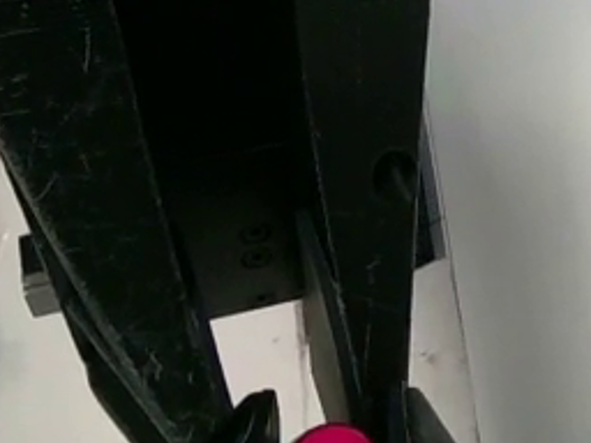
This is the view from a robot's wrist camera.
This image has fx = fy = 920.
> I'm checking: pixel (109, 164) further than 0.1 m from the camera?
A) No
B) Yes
B)
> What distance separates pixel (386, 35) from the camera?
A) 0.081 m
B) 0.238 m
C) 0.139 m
C)
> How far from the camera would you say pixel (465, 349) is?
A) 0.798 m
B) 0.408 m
B)
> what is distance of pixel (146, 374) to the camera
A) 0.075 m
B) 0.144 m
B)
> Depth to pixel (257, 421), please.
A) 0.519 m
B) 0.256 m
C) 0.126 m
C)
